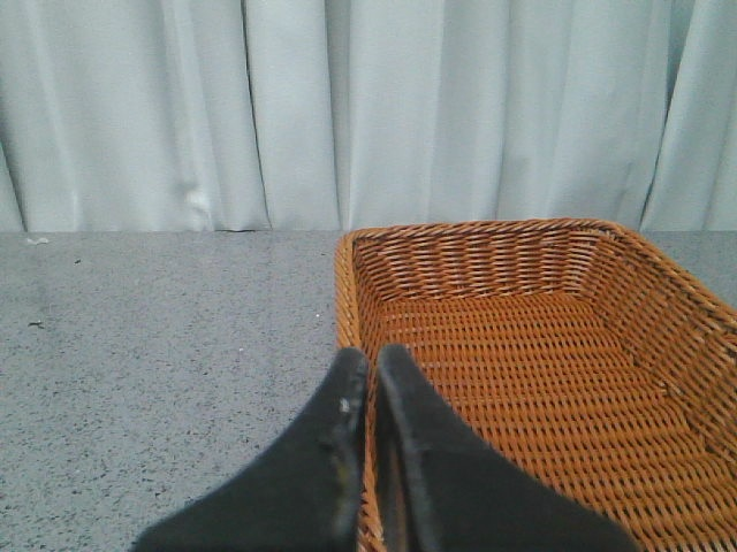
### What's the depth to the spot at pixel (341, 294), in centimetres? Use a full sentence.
From the lens, the spot at pixel (341, 294) is about 37.2 centimetres away.

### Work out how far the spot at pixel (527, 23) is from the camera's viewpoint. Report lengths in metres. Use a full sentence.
Relative to the camera, the spot at pixel (527, 23) sits at a depth of 0.585 metres.

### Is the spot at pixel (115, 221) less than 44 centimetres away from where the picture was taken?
No.

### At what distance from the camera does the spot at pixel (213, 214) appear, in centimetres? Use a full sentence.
From the lens, the spot at pixel (213, 214) is about 64.4 centimetres away.

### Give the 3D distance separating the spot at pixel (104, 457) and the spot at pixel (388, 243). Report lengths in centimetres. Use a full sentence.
The distance separating the spot at pixel (104, 457) and the spot at pixel (388, 243) is roughly 25.4 centimetres.

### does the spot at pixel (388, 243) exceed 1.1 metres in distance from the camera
No.

